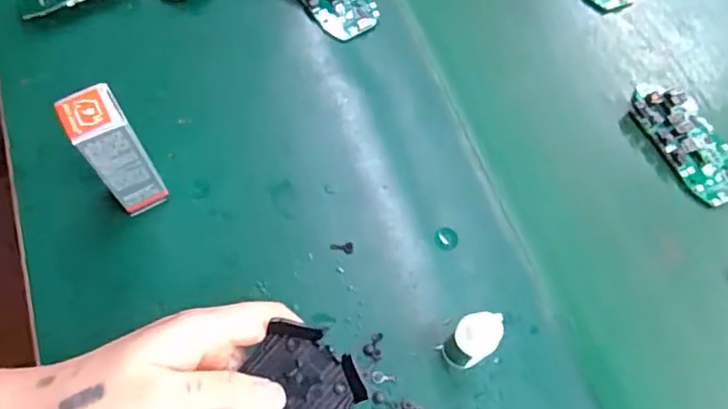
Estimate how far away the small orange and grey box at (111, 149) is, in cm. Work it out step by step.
Edge pixels: (74, 92), (143, 212)
True span ≈ 8.0 cm
Span in the image = sqrt((143 - 74)^2 + (212 - 92)^2) = 138 px
Focal length ≈ 610 px
Depth = focal length * true span / span in the image = 610 * 8.0 / 138 = 35.4 cm
